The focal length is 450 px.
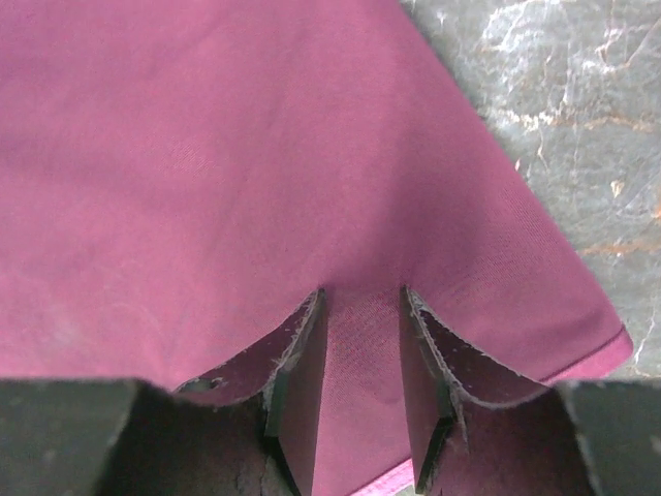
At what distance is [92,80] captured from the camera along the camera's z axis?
0.164 meters

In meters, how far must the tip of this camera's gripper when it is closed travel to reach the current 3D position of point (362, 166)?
0.046

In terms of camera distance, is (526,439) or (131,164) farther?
(131,164)

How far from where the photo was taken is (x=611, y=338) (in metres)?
0.147

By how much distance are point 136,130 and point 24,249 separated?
0.220 feet

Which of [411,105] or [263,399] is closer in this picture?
[263,399]

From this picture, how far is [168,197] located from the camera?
0.559 feet

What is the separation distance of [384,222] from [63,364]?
0.483 feet

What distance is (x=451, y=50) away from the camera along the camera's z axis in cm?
13.1

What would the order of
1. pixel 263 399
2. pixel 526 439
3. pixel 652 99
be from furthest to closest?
pixel 652 99 > pixel 263 399 > pixel 526 439

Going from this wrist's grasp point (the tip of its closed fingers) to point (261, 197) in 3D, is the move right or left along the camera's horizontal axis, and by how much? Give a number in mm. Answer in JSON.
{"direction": "left", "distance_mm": 36}

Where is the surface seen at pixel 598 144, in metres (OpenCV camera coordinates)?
(0.084, -0.033, 0.132)

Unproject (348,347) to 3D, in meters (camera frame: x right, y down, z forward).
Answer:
(0.007, 0.039, 0.175)

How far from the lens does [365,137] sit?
0.153 meters

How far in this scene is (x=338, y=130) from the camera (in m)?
0.154

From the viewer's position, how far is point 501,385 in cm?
7.1

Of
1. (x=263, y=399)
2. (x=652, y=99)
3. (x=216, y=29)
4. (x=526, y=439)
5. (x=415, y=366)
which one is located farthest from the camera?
(x=216, y=29)

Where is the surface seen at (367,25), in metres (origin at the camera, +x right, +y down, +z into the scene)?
(0.012, -0.069, 0.138)

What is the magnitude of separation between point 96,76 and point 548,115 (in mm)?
154

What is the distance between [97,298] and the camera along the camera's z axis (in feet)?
0.610

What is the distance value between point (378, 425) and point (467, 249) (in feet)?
0.268

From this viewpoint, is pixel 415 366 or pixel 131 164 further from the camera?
pixel 131 164

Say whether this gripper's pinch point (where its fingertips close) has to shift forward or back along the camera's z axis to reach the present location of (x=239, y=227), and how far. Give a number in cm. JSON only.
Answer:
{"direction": "forward", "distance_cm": 2.1}

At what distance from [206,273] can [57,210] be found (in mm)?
60

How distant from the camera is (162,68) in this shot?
6.31 inches

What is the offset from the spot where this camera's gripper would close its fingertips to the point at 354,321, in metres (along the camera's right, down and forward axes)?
(-0.001, 0.011, 0.023)

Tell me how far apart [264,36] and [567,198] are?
113mm
